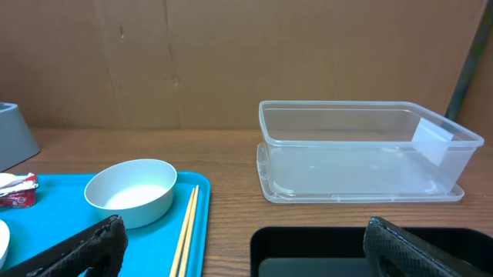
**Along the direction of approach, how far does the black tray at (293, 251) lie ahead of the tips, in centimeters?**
To be level with the black tray, the gripper must still advance 13.6 centimetres.

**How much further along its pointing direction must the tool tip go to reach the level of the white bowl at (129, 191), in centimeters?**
The white bowl at (129, 191) lies ahead of the gripper tips, along the gripper axis, by 25.0 centimetres.

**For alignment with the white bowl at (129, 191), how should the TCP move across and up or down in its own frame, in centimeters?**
Aligning the claw with the white bowl at (129, 191) in the gripper frame takes 18.4 centimetres to the left and 17.0 centimetres down.

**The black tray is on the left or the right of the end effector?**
With respect to the fingers, the black tray is located on the right.

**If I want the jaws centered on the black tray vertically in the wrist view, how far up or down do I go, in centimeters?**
The vertical component of the black tray's offset from the gripper axis, in the wrist image, is 16.8 centimetres down.

